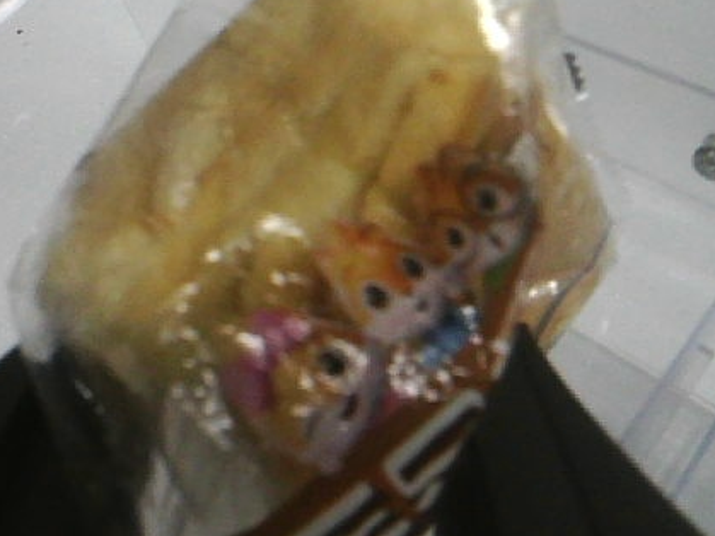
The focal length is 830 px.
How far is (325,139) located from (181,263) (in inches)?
0.96

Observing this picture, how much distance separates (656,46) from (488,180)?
0.830ft

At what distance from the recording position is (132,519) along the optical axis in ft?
0.294

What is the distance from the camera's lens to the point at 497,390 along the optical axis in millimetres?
98

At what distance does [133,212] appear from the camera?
9.2 cm

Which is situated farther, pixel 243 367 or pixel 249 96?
pixel 249 96

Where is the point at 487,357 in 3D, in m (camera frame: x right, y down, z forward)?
(0.014, 0.010, 0.095)

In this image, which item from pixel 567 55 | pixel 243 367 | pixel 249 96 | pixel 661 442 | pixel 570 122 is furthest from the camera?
pixel 567 55

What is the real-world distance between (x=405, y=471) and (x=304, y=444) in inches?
0.45

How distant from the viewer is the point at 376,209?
9.3 centimetres

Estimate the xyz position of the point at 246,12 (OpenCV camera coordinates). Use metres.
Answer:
(-0.017, -0.040, 0.127)

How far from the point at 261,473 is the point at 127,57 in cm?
33.1

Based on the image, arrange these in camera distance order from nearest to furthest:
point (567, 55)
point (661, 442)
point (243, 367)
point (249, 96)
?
point (243, 367) < point (249, 96) < point (661, 442) < point (567, 55)

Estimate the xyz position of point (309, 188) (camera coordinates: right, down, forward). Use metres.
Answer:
(-0.005, -0.009, 0.093)

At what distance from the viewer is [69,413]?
0.292 ft

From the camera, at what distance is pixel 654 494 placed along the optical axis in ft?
0.280

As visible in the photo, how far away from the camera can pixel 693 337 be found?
26.5cm

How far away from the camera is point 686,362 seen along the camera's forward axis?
26.2 centimetres

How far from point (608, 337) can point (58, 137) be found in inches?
9.50

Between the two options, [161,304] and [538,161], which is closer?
[161,304]

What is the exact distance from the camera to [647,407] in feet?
0.844

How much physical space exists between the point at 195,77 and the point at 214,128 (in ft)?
0.049
